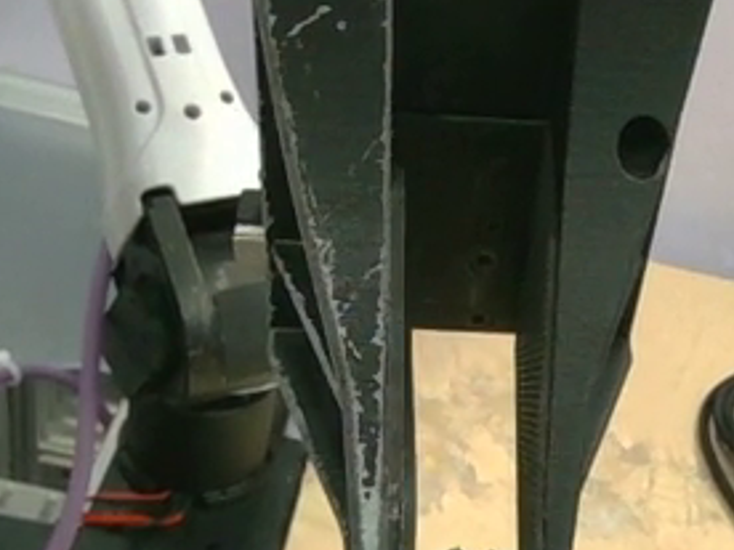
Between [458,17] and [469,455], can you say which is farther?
[469,455]

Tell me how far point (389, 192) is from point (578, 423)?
0.045 m

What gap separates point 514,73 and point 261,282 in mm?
259

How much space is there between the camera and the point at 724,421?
0.606m

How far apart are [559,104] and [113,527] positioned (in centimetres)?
37.1

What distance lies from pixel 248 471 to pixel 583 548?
0.163 meters

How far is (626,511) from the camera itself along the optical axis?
0.562 m

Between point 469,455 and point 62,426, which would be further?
point 469,455

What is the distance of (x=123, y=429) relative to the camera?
521mm

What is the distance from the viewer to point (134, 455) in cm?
50.8

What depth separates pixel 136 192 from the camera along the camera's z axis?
1.456 ft

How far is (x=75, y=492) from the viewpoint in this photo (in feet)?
1.607

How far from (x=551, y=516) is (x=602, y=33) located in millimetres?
72

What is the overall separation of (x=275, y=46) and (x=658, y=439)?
1.590 ft

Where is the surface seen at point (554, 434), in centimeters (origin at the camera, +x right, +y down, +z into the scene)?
(2.8, 2.4, 17.0)

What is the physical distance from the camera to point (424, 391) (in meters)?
0.610

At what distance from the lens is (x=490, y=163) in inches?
8.06

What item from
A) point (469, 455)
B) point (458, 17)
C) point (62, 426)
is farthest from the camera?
point (469, 455)

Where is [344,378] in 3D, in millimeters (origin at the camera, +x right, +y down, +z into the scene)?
(-3, 16, 172)

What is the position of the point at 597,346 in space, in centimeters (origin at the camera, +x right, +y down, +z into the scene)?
(3.5, 1.1, 17.2)

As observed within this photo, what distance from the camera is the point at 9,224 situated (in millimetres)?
653

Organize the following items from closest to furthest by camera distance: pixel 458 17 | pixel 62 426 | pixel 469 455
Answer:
pixel 458 17
pixel 62 426
pixel 469 455
